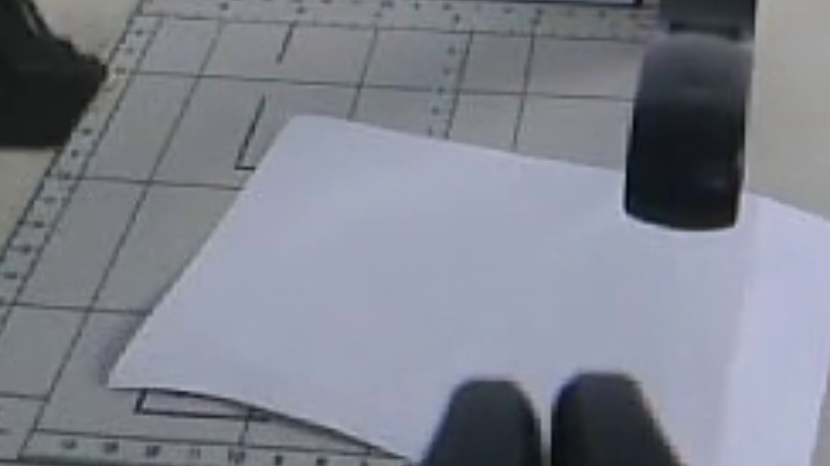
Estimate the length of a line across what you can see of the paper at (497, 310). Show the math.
Physical size ≈ 17.0 cm
Endpoints: (201, 254), (829, 373)
Size in the image = √((829 − 201)² + (373 − 254)²) = 639 px
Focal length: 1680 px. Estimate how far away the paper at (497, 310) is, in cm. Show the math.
Distance = focal length × physical size ÷ size in the image = 1680 × 17.0 ÷ 639 = 44.7 cm
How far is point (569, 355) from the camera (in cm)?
42.5
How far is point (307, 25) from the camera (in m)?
0.55
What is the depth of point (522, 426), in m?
0.11
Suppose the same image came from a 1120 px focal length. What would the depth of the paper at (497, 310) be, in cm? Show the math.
Distance = focal length × physical size ÷ size in the image = 1120 × 17.0 ÷ 639 = 29.8 cm
